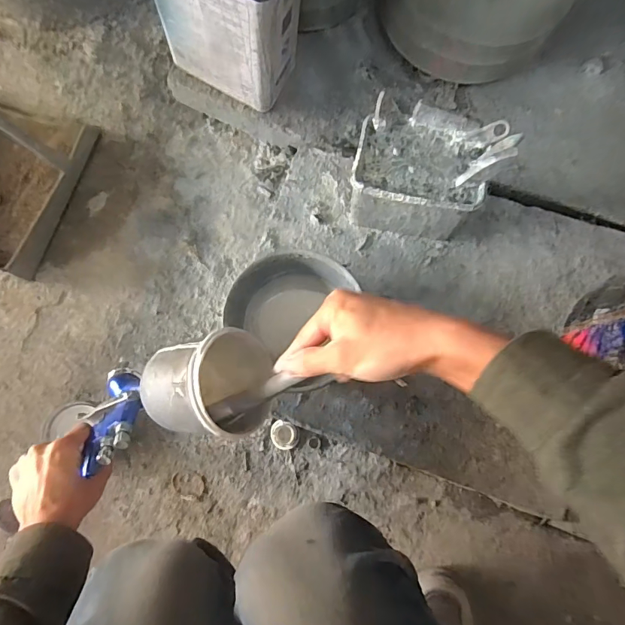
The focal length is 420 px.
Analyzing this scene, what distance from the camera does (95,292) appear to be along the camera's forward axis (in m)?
0.655

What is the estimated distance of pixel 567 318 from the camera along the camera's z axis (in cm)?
57.1

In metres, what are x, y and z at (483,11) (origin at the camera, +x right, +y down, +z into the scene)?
(0.204, -0.361, 0.541)

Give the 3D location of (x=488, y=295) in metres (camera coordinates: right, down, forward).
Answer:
(0.237, -0.021, 0.585)

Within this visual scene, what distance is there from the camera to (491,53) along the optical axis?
1.957ft

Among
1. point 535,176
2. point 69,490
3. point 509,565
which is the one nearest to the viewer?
point 69,490

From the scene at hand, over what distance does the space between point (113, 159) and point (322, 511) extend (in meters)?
0.644

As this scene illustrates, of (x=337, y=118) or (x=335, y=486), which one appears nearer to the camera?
(x=335, y=486)

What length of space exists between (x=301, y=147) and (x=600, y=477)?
562 millimetres

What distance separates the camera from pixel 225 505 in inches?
23.63

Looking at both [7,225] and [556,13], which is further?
[7,225]

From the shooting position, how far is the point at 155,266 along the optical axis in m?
0.663

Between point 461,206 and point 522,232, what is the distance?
0.161m

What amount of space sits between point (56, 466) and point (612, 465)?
17.62 inches

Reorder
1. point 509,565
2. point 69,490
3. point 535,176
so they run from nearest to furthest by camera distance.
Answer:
point 69,490, point 509,565, point 535,176

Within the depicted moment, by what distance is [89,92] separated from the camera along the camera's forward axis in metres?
0.688

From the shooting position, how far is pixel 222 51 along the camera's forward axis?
1.806 feet

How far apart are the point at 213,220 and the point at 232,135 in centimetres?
15.2

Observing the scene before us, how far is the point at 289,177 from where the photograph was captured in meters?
0.629

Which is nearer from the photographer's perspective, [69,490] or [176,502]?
[69,490]

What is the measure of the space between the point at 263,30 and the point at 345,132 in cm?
20.2

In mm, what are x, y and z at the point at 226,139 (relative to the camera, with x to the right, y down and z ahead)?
(-145, -288, 715)

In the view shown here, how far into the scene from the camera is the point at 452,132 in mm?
516
